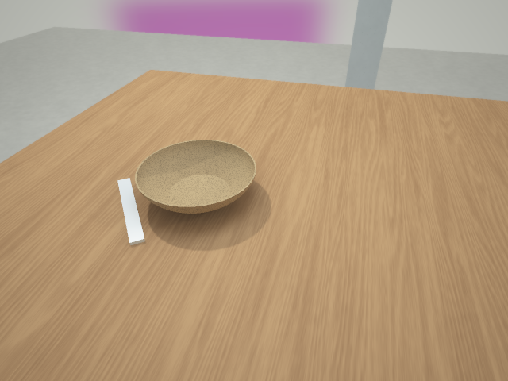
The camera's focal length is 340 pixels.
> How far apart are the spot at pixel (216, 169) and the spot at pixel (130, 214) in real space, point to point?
14.9 centimetres.
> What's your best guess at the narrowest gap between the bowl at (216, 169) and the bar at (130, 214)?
2.5 centimetres.
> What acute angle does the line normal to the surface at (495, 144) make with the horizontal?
90°.
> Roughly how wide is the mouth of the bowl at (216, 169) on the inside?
16.4 centimetres.
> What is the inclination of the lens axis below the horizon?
37°.
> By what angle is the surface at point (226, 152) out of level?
54°.
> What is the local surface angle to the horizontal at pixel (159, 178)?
40°.
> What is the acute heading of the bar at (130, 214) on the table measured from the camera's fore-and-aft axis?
23°.
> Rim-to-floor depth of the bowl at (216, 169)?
4.0 centimetres.
